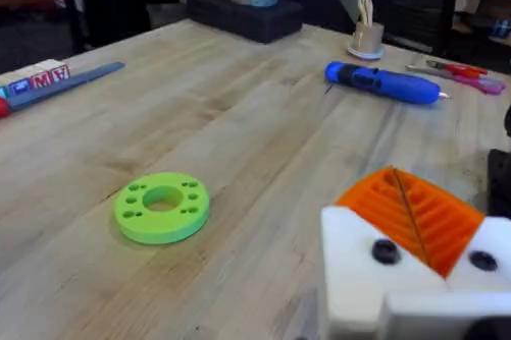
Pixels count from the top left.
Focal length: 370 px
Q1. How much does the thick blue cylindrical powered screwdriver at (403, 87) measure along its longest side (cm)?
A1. I make the thick blue cylindrical powered screwdriver at (403, 87) about 23.4 cm.

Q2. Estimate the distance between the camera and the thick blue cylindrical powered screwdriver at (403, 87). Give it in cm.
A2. 64.2 cm or so.

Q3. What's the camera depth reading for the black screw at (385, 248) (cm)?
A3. Somewhere near 11.3 cm.

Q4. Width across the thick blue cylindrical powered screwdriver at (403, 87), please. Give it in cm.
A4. Something like 4.2 cm.

